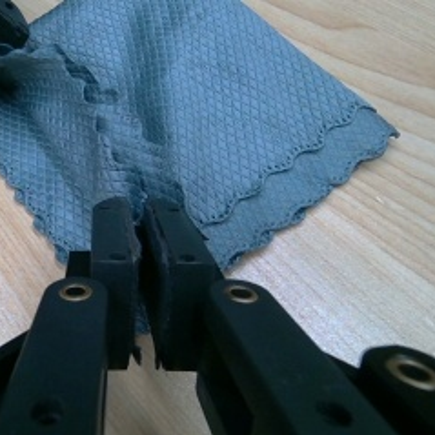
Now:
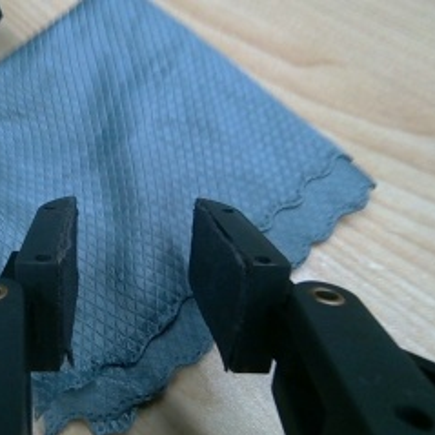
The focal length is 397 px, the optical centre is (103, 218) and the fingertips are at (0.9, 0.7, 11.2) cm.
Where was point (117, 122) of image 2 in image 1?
[152, 63]
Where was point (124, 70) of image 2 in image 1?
[161, 15]
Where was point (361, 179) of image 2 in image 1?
[381, 128]
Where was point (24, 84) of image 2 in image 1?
[68, 36]
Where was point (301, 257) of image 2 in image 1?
[319, 196]
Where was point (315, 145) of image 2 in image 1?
[338, 96]
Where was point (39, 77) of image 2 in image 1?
[81, 29]
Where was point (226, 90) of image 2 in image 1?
[257, 41]
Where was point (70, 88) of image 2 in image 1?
[110, 38]
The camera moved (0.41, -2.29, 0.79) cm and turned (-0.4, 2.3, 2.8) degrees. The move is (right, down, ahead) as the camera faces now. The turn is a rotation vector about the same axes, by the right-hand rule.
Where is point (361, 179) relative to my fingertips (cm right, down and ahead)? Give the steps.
Same point in image 1: (381, 128)
Lens distortion: small
With the camera's turn undone = (381, 128) rotated by (0.4, -2.3, -2.8) degrees = (354, 115)
Parallax in y = 115 - 179 = -64 px
Pixels from centre = 115 - 218 = -103 px
Depth = (focal length · move down - pixels from centre · move ahead) / parallax = (397 · (-2.29) - (-103) · 0.79) / (-64) = (-909.13 - (-81.37)) / (-64) = -827.76 / (-64) = 12.9 cm
Right of the camera = (x - centre x) · depth / focal length = (361 - 103) · 12.9 / 397 = 8.4 cm
Down from the camera = (y - centre y) · depth / focal length = (179 - 218) · 12.9 / 397 = -1.3 cm
Offset = (right, down, depth) - fingertips = (8.4, -1.3, 12.9) - (0.9, 0.7, 11.2) = (7.5, -2.0, 1.7) cm
Would closing now pinch that exact spot? no
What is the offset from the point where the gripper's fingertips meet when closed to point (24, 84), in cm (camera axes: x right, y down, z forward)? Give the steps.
Same point in image 1: (68, 36)
Lens distortion: small
With the camera's turn undone = (68, 36) rotated by (0.4, -2.3, -2.8) degrees = (43, 34)
Parallax in y = 34 - 84 = -50 px
Pixels from centre = 34 - 218 = -184 px
Depth = (focal length · move down - pixels from centre · move ahead) / parallax = (397 · (-2.29) - (-184) · 0.79) / (-50) = (-909.13 - (-145.36)) / (-50) = -763.77 / (-50) = 15.3 cm
Right of the camera = (x - centre x) · depth / focal length = (24 - 103) · 15.3 / 397 = -3.0 cm
Down from the camera = (y - centre y) · depth / focal length = (84 - 218) · 15.3 / 397 = -5.2 cm
Offset = (right, down, depth) - fingertips = (-3.0, -5.2, 15.3) - (0.9, 0.7, 11.2) = (-3.9, -5.9, 4.1) cm
Would closing now pinch that exact spot? no
